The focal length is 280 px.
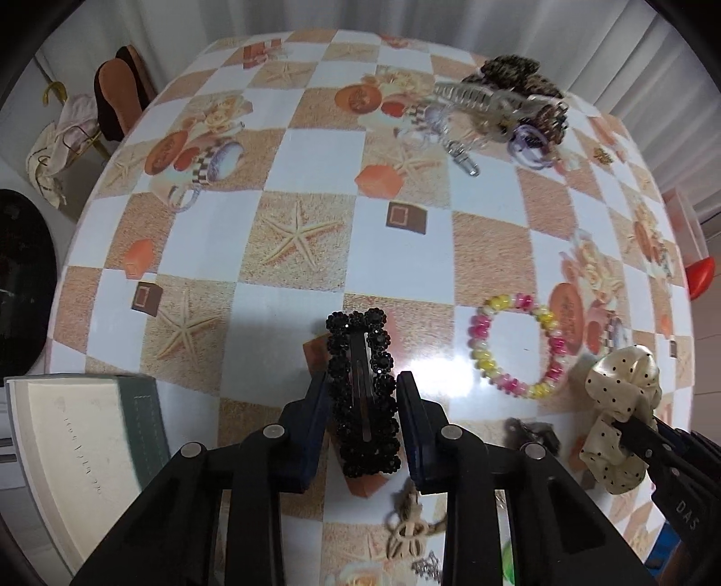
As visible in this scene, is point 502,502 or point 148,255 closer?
point 502,502

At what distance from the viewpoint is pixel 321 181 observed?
0.170 metres

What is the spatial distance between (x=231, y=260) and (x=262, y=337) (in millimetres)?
51

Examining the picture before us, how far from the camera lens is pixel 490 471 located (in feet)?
0.186

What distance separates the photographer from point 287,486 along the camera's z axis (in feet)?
0.210

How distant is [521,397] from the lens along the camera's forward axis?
145 millimetres

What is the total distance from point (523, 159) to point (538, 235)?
0.270ft

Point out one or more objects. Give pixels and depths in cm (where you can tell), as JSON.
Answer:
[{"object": "black beaded hair clip", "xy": [363, 397], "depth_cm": 11.7}, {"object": "checked tablecloth", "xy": [316, 212], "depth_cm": 16.4}, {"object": "open box", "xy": [77, 428]}]

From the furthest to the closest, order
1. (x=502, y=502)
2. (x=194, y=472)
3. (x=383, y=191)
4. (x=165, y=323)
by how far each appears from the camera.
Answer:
1. (x=383, y=191)
2. (x=165, y=323)
3. (x=502, y=502)
4. (x=194, y=472)

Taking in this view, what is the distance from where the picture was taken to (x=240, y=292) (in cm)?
14.9

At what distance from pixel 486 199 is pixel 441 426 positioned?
0.536 ft

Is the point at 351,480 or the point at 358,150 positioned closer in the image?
the point at 351,480

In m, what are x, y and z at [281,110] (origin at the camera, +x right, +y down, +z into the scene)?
(-0.070, -0.168, 0.186)

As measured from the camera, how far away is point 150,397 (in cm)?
11.8

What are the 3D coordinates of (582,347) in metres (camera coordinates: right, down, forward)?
(0.161, 0.029, 0.156)

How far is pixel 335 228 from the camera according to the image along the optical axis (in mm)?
162

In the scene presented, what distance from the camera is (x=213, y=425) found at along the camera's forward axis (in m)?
0.130
